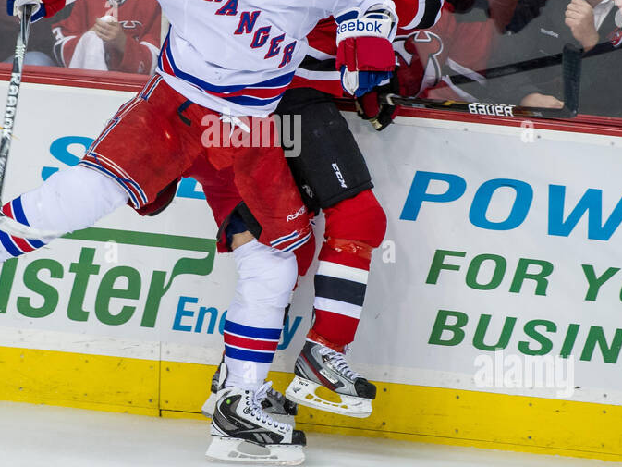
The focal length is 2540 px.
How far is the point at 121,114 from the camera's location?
7323 mm

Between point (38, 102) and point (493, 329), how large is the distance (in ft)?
5.42

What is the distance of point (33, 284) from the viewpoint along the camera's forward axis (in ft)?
27.2

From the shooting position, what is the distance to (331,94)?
7.83m

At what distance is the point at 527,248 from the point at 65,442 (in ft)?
5.07

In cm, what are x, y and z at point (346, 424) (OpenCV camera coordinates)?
(11, 61, 814)

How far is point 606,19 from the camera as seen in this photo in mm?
7980

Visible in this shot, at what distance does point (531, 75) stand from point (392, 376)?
1.06 meters

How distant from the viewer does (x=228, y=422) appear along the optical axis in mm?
7335

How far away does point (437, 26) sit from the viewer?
8.16 meters

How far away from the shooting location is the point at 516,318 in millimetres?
7877

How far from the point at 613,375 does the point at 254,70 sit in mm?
1499

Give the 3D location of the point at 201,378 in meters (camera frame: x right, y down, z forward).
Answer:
(-0.36, 0.47, 8.20)

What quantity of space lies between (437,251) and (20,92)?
4.83ft

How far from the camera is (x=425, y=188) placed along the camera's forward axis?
7.93m

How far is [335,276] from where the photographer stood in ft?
24.5

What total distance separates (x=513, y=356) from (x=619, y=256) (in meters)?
0.47

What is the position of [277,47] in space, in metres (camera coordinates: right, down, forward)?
(-0.10, -0.53, 7.28)
